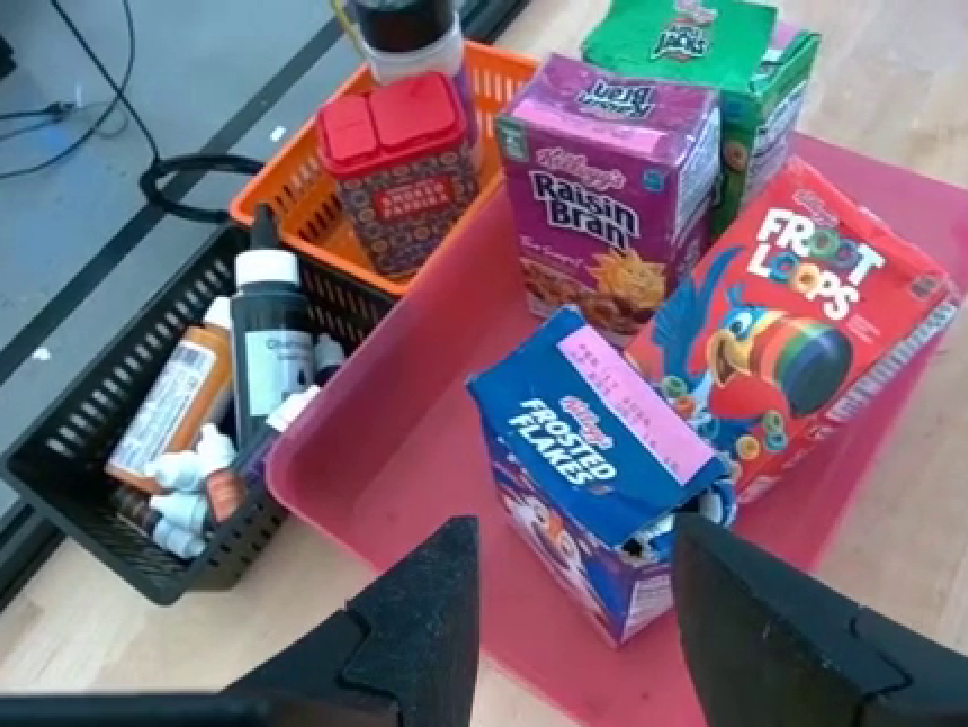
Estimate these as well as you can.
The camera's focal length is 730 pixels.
Input: Which side of centre, left or right, is the only one the part of the black basket at x=163, y=453 is present in?
Output: Left
Input: Which side of the orange basket at x=293, y=181 do I nudge, left or right, so it ends up closer to the middle of the image?
Output: Left
